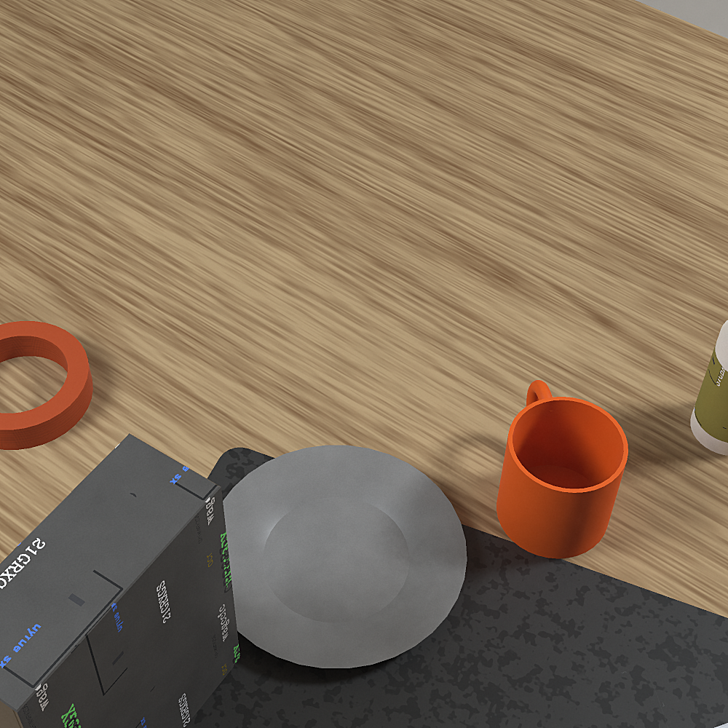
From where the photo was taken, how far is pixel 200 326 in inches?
40.94

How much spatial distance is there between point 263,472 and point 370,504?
0.080 metres

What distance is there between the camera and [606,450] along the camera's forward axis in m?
0.904

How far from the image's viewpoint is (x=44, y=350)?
100.7 cm

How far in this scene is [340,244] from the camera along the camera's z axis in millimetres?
1103

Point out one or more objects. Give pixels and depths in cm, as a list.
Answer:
- plate (341, 556): 89.8 cm

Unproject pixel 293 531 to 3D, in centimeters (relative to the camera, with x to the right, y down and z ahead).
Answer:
(-5.0, 11.7, 91.0)

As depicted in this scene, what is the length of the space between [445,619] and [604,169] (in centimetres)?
48.7

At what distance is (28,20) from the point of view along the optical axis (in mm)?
1303

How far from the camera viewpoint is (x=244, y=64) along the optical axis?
126.3 centimetres

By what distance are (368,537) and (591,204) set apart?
402 millimetres

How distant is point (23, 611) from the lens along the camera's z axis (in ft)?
2.131

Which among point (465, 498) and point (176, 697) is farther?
point (465, 498)

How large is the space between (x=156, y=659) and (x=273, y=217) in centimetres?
49.2

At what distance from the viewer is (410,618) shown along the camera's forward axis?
2.819 ft

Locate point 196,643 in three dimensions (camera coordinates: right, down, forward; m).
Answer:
(-0.100, 0.166, 0.771)

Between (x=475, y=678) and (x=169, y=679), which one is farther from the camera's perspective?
(x=475, y=678)

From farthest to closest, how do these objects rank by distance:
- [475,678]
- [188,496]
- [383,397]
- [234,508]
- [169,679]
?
[383,397] > [234,508] > [475,678] > [169,679] > [188,496]
